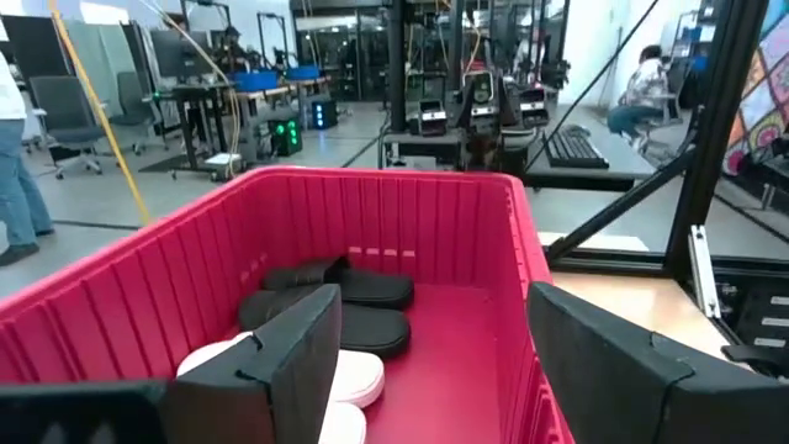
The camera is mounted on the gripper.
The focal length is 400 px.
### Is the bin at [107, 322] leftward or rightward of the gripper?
Going by the photo, left.

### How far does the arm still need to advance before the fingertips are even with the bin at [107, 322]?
0.241 m along the approach axis.

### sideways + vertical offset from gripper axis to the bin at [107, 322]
You'd move 0.301 m left and 0.170 m down.

